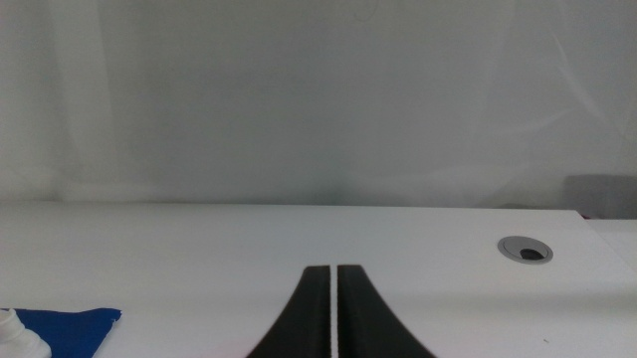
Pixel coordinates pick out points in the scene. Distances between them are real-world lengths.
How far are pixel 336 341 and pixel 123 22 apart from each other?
0.548 m

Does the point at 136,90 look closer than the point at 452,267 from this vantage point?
No

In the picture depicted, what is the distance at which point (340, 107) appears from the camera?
22.33 inches

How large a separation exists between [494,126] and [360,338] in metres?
0.563

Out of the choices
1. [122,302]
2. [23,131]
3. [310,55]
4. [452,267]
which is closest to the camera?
[122,302]

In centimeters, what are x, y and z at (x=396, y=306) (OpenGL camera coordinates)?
(7.1, -11.8, -41.3)

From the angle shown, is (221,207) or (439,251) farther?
(221,207)

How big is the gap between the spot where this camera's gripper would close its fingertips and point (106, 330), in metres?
0.333

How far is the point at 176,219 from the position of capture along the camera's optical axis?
56.9 cm

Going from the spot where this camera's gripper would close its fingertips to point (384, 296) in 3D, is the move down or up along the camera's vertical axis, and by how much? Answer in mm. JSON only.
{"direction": "down", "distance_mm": 81}

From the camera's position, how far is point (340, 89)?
55.8 centimetres

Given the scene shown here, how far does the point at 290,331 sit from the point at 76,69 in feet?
1.893

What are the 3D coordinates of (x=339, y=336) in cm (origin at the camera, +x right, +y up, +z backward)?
(0.4, -2.8, -8.0)

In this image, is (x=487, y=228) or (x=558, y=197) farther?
(x=558, y=197)

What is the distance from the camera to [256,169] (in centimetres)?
59.9

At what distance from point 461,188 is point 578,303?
0.231 metres

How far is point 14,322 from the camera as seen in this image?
32.8cm

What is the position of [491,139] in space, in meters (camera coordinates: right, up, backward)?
(0.227, 0.051, -0.596)

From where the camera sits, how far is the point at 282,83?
1.810 ft

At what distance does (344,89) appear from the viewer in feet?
1.829

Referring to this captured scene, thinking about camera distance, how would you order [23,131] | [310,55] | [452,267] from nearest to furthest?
[452,267] < [310,55] < [23,131]

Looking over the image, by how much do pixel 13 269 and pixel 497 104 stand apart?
58.5cm

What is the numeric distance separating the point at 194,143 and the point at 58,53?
0.625 ft

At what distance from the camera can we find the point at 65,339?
14.48 inches

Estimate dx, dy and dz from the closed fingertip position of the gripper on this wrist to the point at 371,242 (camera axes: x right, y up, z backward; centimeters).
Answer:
(5.4, -4.2, -40.0)

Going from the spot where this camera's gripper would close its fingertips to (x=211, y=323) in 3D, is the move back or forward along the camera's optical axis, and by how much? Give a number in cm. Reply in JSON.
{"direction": "forward", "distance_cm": 27.4}

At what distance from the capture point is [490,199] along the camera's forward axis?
0.633 m
